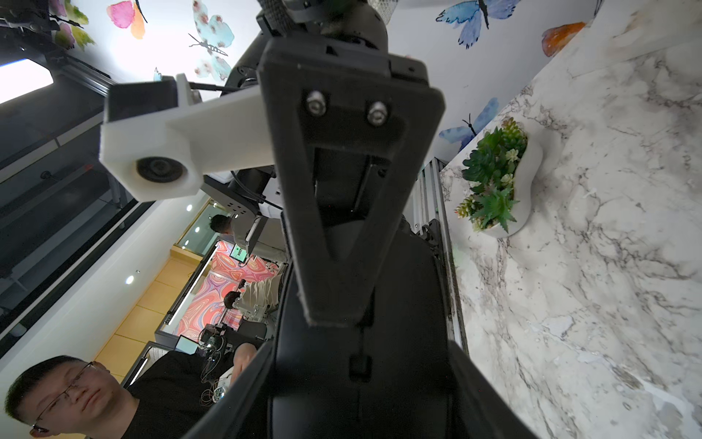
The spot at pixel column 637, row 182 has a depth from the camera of 10 inches.
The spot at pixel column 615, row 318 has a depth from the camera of 9 inches.
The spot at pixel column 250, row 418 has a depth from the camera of 3 inches.
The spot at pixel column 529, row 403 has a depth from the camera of 10 inches.
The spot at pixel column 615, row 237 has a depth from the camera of 10 inches.
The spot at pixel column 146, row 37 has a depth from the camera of 22 inches.
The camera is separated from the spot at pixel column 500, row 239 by 15 inches.
